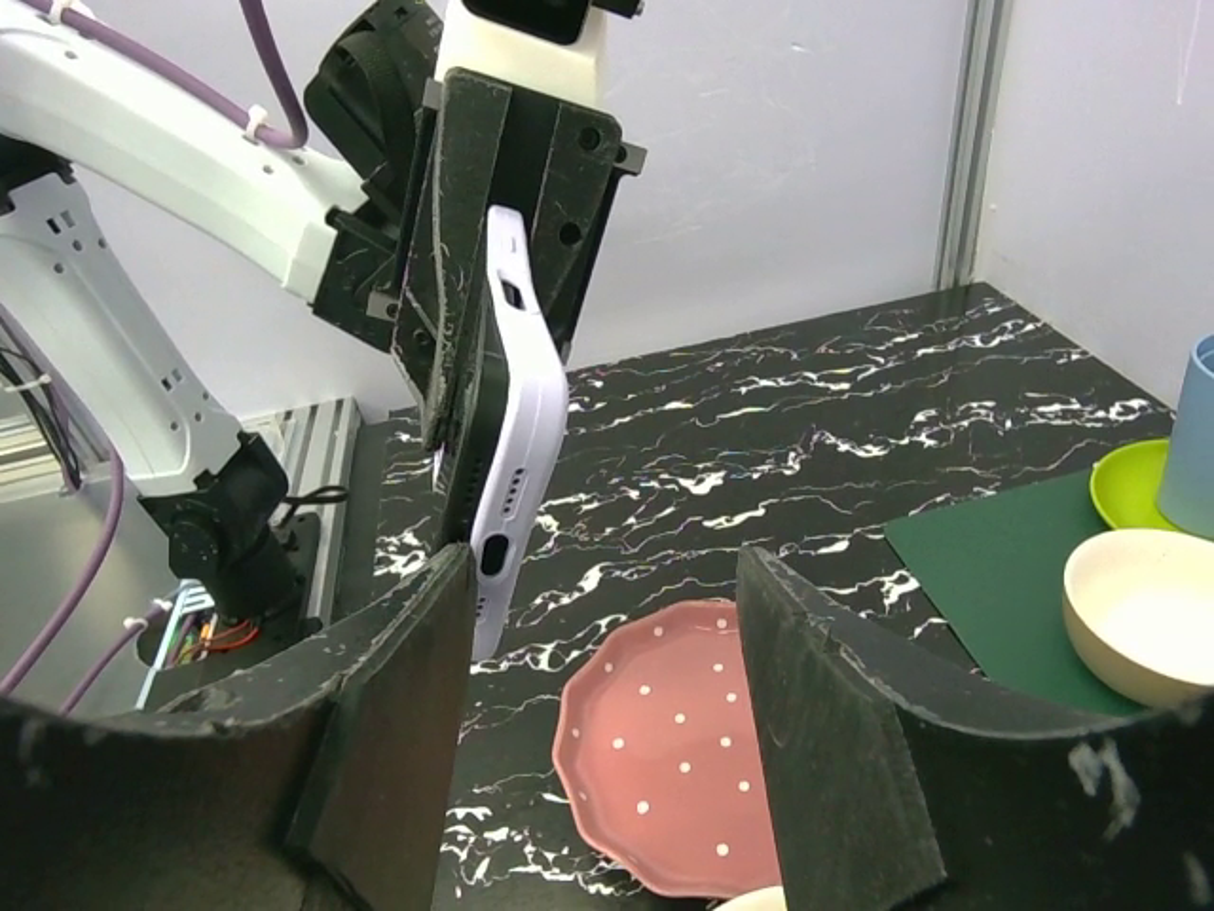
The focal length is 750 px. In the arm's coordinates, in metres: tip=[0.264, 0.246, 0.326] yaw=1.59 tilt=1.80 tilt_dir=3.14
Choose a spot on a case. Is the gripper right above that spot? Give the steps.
Case: at (513, 427)
Spot straight below the gripper: below the image
Error right in the image: about -0.013 m
Error up in the image: about 0.004 m
Image right, in the arm's axes = (cos(yaw), sin(yaw)) = (cos(1.59), sin(1.59)) = (-0.019, 1.000)
Image up, in the arm's axes = (-sin(yaw), cos(yaw)) = (-1.000, -0.019)
Move = error right * image right + error up * image up = -0.013 * (-0.019, 1.000) + 0.004 * (-1.000, -0.019) = (-0.004, -0.013) m
New position = tip + move = (0.264, 0.246) + (-0.004, -0.013) = (0.260, 0.233) m
Length of the move = sqrt((-0.004)^2 + (-0.013)^2) = 0.014 m
Lined up (within 0.02 m)? 0.014 < 0.02, so yes
